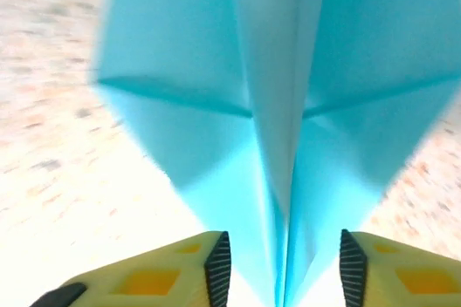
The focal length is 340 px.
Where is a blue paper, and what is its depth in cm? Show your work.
Location: (284, 50)
Endpoints: (118, 114), (438, 114)
Span in pixels = 438 - 118 = 320 px
Physical span ≈ 11.2 cm
Distance = focal length × physical span / span in pixels = 340 × 11.2 / 320 = 11.9 cm
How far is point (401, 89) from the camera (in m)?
0.114
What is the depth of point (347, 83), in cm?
11.3
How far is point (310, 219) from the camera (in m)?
0.132
